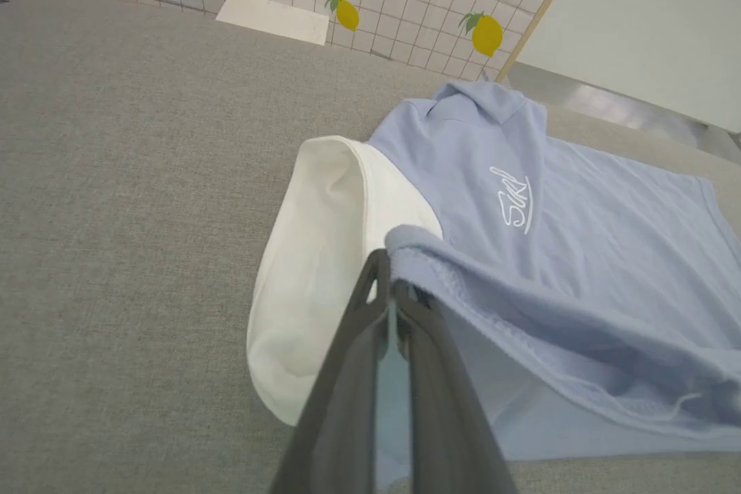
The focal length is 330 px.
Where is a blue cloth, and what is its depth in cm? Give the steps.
Position in the image: (589, 275)
Edge pixels: (461, 83), (688, 451)
Size in the image = √((688 − 461)² + (451 − 83)²) = 432 px
Actual size ≈ 34.2 cm
Depth = focal length × actual size ÷ size in the image = 330 × 34.2 ÷ 432 = 26.1 cm
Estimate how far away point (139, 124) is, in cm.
23.7
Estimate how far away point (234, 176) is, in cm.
23.3
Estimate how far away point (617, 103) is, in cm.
120.0
